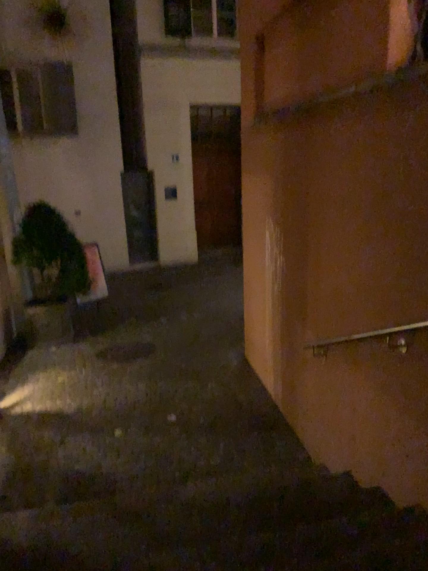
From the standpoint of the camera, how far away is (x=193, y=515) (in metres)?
2.53

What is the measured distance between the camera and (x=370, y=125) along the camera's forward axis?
230 centimetres

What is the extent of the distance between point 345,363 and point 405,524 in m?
0.95

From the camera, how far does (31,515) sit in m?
2.66

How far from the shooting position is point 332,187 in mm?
2742

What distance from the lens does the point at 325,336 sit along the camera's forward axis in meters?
2.98

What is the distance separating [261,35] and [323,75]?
149cm

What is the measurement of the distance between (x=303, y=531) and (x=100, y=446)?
83.5 inches

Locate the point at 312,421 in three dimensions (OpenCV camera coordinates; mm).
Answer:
(689, 990, 3309)

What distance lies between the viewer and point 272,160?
3766 millimetres

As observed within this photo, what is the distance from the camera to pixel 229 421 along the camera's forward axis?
4090 mm

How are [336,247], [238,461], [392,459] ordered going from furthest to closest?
[238,461], [336,247], [392,459]

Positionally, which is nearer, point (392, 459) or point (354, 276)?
point (392, 459)

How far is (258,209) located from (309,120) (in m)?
1.27

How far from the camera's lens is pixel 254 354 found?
4746 mm

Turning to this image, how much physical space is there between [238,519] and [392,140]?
192cm

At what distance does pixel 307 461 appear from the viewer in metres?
3.30

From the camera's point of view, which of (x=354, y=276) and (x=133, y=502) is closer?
(x=354, y=276)

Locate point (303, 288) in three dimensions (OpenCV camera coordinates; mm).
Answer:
(625, 59, 3299)

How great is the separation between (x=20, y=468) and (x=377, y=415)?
2.61 meters

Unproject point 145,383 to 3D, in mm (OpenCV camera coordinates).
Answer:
(-698, 1069, 4867)

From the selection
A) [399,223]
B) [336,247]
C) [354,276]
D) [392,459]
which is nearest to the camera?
[399,223]
